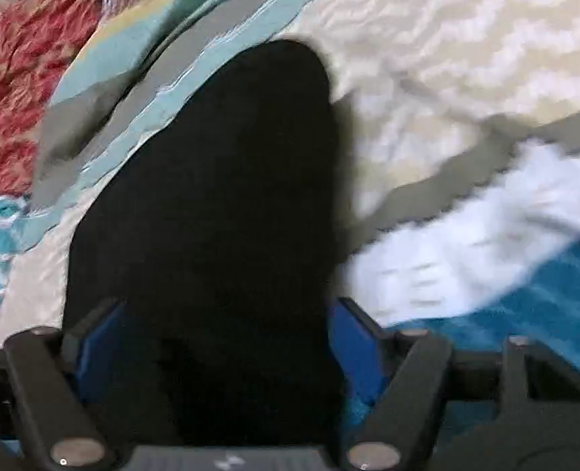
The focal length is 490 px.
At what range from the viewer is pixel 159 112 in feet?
1.907

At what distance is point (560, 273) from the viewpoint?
132 mm

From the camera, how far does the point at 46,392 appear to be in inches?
2.68

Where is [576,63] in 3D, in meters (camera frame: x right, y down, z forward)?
(0.112, -0.061, 0.161)

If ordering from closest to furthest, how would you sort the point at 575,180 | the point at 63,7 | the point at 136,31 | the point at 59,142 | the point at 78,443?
the point at 78,443, the point at 575,180, the point at 136,31, the point at 59,142, the point at 63,7

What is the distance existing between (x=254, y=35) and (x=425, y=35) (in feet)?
0.913

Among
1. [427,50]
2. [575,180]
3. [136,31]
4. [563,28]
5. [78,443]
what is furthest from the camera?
[136,31]

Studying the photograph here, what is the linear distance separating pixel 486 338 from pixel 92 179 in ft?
2.105

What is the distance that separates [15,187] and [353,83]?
880 millimetres

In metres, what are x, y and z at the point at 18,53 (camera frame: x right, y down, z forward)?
(-0.661, -0.443, 1.049)

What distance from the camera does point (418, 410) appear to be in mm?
71

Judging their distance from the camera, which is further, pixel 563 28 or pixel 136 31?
pixel 136 31

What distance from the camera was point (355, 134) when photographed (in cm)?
26.2

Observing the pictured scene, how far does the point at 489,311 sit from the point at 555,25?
0.121m

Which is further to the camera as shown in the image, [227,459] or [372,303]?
[372,303]

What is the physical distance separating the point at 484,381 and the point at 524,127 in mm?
116

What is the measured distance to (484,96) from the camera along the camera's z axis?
188 mm

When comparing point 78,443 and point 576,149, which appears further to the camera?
point 576,149

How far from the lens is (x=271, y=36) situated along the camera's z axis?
445 mm

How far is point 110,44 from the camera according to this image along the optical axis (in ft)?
2.464

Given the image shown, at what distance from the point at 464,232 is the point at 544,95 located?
6.1 centimetres

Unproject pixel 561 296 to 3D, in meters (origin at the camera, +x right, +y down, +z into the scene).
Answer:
(0.078, 0.019, 0.129)

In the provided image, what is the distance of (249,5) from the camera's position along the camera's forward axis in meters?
0.535
